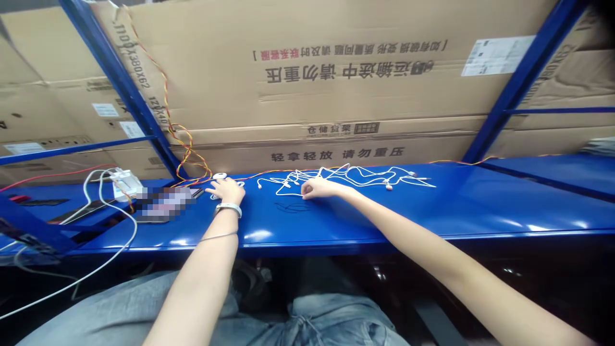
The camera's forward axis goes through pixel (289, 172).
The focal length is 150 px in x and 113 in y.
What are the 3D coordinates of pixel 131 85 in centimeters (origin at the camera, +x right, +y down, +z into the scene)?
(-45.8, -33.5, 44.2)

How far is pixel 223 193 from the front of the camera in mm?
400

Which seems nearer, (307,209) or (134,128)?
(307,209)

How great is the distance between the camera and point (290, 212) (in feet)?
1.19

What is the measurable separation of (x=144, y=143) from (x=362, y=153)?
784 mm

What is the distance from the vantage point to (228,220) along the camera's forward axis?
0.30 meters

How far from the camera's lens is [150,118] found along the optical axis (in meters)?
0.50

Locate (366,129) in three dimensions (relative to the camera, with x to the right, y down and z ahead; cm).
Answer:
(25.3, -19.0, 50.3)

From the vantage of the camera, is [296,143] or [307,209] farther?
[296,143]

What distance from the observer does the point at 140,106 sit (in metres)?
0.47

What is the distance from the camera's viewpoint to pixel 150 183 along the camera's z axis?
24.84 inches

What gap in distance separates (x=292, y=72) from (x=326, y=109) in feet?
0.51

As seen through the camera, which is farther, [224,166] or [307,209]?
[224,166]

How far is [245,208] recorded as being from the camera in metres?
0.41

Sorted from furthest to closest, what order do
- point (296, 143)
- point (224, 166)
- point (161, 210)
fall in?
point (224, 166) → point (296, 143) → point (161, 210)

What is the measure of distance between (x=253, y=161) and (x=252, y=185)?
13.9cm

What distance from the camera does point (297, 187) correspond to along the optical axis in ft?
1.57

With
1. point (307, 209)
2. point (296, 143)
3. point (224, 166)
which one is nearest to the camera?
point (307, 209)

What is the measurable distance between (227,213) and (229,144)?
0.34 metres

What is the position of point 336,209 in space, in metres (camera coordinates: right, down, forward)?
(0.106, 0.115, 0.353)

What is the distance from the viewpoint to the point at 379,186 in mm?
442

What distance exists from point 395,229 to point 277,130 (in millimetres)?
449

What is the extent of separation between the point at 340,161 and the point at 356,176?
0.10 m
